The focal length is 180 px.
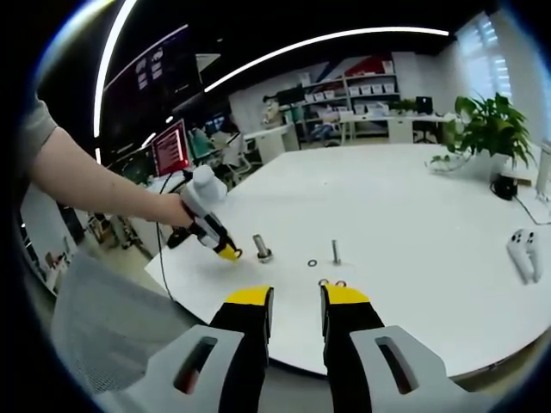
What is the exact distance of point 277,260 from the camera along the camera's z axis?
399mm

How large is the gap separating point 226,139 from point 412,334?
289.1cm

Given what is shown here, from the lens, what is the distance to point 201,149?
80.60 inches

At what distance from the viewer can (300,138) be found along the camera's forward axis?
176.58 inches

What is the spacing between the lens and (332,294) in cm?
9.2

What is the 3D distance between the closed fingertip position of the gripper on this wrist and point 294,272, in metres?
0.242

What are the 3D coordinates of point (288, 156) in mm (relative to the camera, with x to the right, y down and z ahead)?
(-4, -349, 1226)

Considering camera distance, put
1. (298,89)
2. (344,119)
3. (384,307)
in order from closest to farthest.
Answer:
(384,307) → (344,119) → (298,89)

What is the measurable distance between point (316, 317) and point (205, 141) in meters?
2.403

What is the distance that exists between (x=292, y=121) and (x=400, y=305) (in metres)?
4.633

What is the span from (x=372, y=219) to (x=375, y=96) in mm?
5239

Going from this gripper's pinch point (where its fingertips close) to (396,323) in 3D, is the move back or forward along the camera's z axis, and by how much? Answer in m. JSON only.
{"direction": "forward", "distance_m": 0.072}

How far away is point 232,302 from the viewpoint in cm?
8.1

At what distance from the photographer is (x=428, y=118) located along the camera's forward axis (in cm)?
209.9

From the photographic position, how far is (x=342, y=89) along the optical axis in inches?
173.48

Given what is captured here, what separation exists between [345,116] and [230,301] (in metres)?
3.217

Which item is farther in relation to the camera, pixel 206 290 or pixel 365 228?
pixel 365 228

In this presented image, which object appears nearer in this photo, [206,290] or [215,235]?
[215,235]

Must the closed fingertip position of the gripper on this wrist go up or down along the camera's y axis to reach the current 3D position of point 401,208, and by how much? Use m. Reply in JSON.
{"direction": "up", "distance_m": 0.050}

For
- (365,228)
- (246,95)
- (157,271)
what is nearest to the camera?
(365,228)

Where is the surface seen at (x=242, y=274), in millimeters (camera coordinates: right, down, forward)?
(-106, 152, 384)

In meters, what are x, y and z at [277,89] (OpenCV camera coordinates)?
(-0.386, -3.865, 5.087)

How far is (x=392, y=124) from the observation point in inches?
92.57

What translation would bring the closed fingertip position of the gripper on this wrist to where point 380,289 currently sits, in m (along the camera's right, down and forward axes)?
(0.147, 0.088, 0.137)

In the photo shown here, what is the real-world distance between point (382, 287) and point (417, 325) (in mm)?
100

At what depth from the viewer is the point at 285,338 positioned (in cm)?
23.3

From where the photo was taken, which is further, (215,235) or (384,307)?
(215,235)
